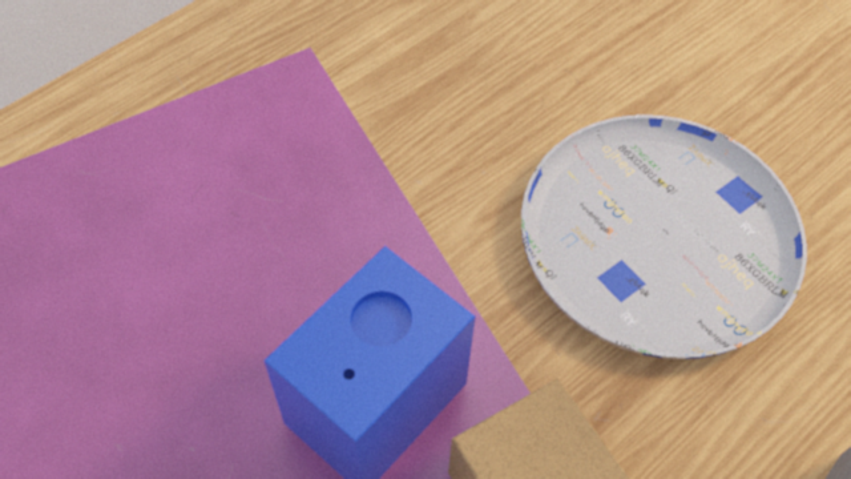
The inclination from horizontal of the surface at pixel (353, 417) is 0°.
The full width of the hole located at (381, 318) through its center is 2.3 cm.
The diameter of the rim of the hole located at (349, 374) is 0.5 cm.
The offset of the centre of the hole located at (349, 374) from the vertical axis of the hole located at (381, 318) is 2.5 cm.
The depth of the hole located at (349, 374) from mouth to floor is 0.9 cm.
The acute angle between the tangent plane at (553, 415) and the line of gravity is 90°.
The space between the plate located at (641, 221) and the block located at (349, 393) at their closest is 5.3 cm.
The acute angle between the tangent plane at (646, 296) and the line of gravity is 90°.
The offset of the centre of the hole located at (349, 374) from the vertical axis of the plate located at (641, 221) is 17.0 cm.
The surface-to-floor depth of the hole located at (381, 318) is 0.5 cm.
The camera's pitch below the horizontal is 59°.
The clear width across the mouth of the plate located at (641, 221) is 12.9 cm.
